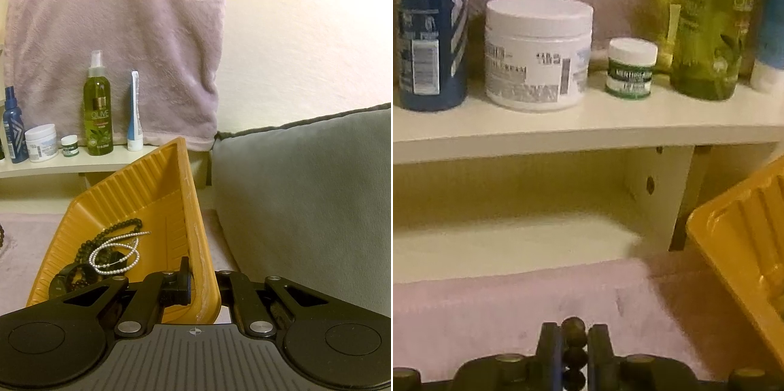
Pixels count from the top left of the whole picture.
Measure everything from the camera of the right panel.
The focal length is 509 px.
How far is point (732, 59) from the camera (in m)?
0.31
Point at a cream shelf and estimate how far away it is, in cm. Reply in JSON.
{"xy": [469, 135], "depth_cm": 25.8}
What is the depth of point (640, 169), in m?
0.39
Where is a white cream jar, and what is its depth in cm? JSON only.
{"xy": [538, 54], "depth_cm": 26.5}
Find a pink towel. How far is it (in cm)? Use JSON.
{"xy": [427, 326], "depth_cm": 26.8}
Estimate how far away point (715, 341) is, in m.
0.28
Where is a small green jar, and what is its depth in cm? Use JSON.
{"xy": [630, 67], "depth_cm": 30.3}
